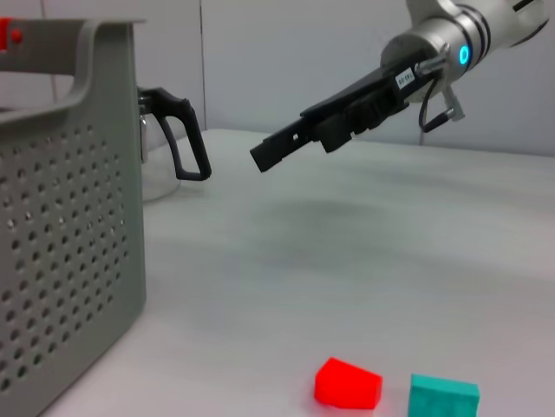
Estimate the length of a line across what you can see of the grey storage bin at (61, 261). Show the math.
Real size ≈ 22.5 cm
Edges: (72, 19), (72, 383)
Apparent size = 383 - 19 = 364 px
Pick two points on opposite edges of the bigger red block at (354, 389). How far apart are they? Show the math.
Real size ≈ 3.6 cm
Edges: (315, 376), (380, 398)
Apparent size = √((380 - 315)² + (398 - 376)²) = 69 px
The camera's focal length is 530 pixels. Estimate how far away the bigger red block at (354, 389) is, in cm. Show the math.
Distance from the camera = focal length × real size / apparent size = 530 × 3.6 / 69 = 27.7 cm
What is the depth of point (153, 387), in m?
0.301
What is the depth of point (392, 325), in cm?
36.3
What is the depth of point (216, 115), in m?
0.980
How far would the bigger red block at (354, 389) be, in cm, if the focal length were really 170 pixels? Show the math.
Distance from the camera = focal length × real size / apparent size = 170 × 3.6 / 69 = 8.9 cm
